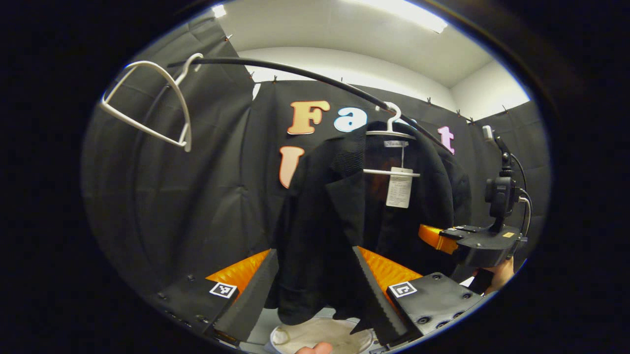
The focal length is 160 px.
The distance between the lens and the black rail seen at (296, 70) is 218 mm.
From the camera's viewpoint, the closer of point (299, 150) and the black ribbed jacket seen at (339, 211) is the black ribbed jacket seen at (339, 211).
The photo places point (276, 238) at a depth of 338 mm.
